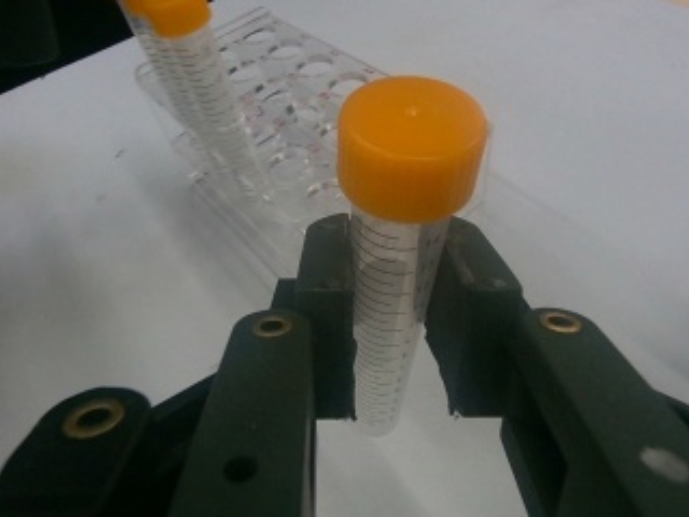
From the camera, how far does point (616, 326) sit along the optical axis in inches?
7.48

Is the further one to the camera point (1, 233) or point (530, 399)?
point (1, 233)

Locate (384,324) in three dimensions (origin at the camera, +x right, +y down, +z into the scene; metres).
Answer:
(0.008, 0.013, 0.093)

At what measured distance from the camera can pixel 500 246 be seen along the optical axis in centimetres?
22.2

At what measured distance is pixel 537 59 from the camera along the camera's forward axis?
311mm

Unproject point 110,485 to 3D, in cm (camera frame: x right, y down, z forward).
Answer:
(-2.5, 2.4, 5.0)

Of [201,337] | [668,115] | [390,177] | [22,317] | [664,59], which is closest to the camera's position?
[390,177]

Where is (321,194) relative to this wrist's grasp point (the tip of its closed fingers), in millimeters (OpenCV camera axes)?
(-19, -28, 50)

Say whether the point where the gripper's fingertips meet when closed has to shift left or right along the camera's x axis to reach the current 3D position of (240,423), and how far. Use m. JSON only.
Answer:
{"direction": "left", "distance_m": 0.023}

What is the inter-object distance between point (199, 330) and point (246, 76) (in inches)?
4.74

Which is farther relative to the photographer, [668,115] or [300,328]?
[668,115]

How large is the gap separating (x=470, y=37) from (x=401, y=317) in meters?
0.311

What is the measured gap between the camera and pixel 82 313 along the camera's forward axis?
0.235 meters

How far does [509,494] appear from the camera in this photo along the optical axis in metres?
0.159

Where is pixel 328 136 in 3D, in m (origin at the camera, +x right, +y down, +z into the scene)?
(-0.006, -0.047, 0.183)

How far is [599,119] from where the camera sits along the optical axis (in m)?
0.266

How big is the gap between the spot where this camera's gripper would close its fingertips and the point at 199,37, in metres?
0.114

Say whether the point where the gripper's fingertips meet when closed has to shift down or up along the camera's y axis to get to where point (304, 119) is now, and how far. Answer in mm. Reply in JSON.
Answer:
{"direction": "up", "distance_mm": 63}

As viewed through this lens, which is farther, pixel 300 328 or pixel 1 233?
pixel 1 233

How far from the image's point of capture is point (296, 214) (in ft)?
0.515

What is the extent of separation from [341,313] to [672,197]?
0.732ft

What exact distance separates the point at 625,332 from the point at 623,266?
34 millimetres

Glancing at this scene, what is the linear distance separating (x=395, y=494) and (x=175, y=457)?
0.397 feet

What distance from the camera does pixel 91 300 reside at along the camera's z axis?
239 millimetres

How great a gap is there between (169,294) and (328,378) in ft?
0.581

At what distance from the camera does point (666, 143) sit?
0.247 meters

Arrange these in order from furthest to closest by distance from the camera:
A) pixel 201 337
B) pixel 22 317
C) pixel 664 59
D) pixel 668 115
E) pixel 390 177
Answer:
pixel 664 59 > pixel 668 115 > pixel 22 317 > pixel 201 337 > pixel 390 177
